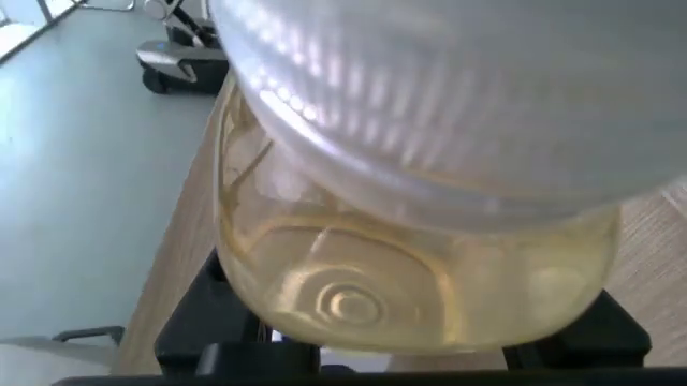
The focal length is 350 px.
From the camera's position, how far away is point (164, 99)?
6.048 feet

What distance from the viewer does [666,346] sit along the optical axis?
10.36 inches

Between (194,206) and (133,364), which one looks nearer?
(133,364)

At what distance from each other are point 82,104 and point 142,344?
1914 millimetres

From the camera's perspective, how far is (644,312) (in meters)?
0.282

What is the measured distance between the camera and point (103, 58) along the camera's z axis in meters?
2.044

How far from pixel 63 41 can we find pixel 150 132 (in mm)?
1126

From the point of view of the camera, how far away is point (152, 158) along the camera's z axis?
1.525m

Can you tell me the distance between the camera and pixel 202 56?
1.693 meters

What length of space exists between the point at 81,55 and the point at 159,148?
104.3cm

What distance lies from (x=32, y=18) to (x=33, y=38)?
0.155m

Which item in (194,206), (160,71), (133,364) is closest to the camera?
(133,364)

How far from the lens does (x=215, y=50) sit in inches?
68.60

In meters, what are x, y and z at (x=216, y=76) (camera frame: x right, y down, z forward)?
(-0.627, -0.570, 1.733)

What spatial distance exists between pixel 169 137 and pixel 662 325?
5.798ft

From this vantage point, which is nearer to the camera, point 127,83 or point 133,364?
point 133,364

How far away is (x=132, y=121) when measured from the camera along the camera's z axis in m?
1.678

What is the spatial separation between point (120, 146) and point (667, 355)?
1.814 m

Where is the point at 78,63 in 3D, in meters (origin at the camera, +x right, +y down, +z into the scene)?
(-1.501, -0.726, 1.968)

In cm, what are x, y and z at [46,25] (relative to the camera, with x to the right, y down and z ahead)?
(-184.7, -103.7, 216.1)

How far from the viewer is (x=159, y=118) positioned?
1.726 m

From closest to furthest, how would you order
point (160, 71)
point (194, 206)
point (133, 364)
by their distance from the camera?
point (133, 364), point (194, 206), point (160, 71)
